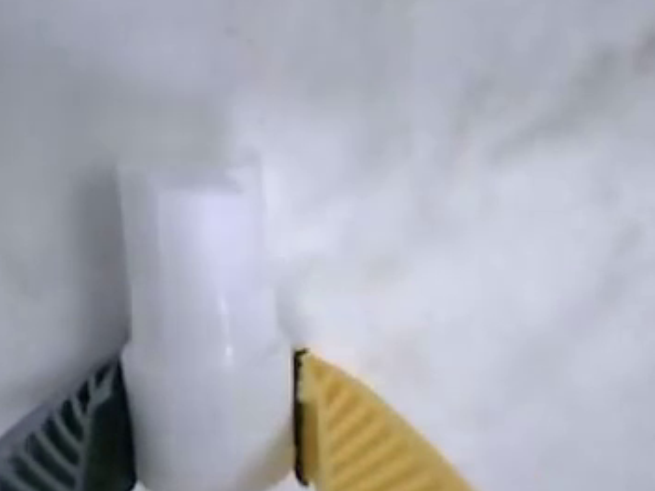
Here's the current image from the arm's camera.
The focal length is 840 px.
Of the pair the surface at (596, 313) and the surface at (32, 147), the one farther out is the surface at (596, 313).
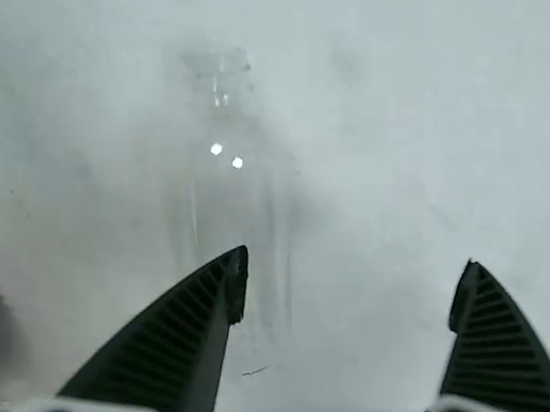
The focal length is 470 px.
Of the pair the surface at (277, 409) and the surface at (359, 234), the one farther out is the surface at (277, 409).
